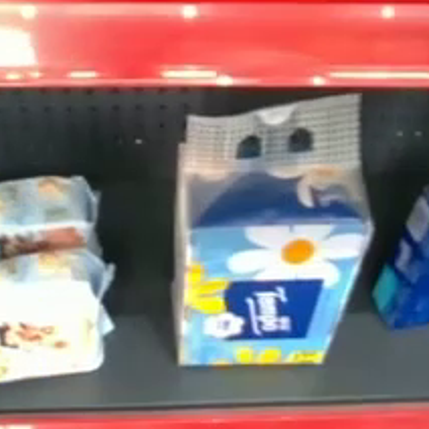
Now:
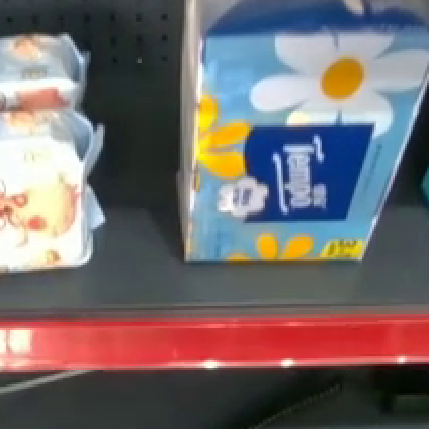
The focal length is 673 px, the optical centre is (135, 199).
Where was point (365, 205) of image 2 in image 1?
[321, 328]
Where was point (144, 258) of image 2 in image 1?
[146, 365]
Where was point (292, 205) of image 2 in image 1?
[263, 329]
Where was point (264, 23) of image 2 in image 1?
[237, 216]
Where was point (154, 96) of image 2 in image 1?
[153, 206]
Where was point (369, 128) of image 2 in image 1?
[320, 281]
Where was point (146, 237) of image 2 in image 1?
[147, 343]
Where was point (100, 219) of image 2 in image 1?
[109, 328]
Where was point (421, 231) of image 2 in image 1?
[371, 335]
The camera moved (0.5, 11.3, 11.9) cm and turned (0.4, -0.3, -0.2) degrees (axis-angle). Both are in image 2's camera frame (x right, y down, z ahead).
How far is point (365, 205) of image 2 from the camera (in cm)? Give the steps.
In image 1: (321, 328)
Lens distortion: small
Without the rotation = (321, 328) rotated by (-0.4, 0.3, 0.2) degrees = (325, 334)
Shift in y = 334 - 205 = 129 px
Pixels from centre = 334 - 199 = 135 px
Depth = (focal length × move down - pixels from centre × move ahead) / shift = (673 × 11.3 - 135 × 11.9) / 129 = (7604.9 - 1606.5) / 129 = 5998.4 / 129 = 46.5 cm
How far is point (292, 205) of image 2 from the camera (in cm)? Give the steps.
In image 1: (263, 329)
Lens distortion: small
Without the rotation = (263, 329) rotated by (-0.4, 0.3, 0.2) degrees = (266, 334)
Shift in y = 334 - 205 = 129 px
Pixels from centre = 334 - 199 = 135 px
Depth = (focal length × move down - pixels from centre × move ahead) / shift = (673 × 11.3 - 135 × 11.9) / 129 = (7604.9 - 1606.5) / 129 = 5998.4 / 129 = 46.5 cm
